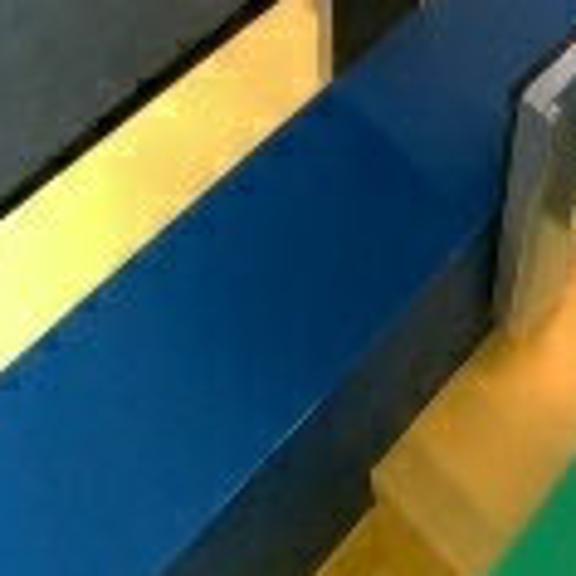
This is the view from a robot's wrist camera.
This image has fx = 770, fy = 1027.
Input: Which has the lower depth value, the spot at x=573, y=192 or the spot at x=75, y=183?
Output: The spot at x=573, y=192
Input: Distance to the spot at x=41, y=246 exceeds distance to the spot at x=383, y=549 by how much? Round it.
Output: 0.03 metres
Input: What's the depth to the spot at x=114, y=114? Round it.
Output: 0.28 metres
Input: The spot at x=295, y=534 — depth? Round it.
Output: 0.12 metres
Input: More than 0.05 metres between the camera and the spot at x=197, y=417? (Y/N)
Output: Y
